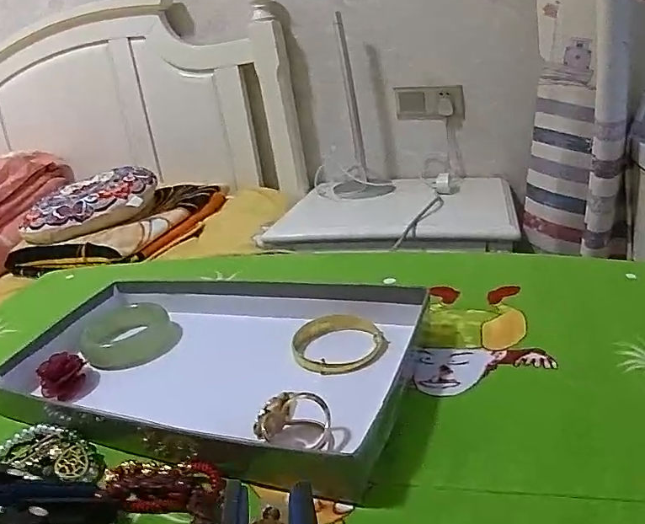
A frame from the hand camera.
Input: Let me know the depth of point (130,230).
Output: The depth is 1.15 m.
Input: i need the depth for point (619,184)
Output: 0.74 m.
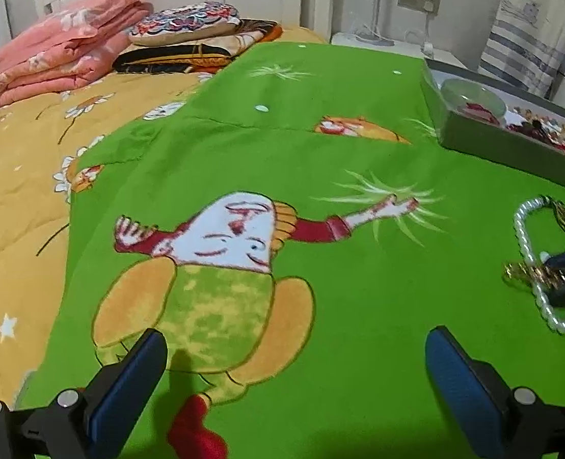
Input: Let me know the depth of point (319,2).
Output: The depth is 1.02 m.
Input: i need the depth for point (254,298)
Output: 0.14 m.
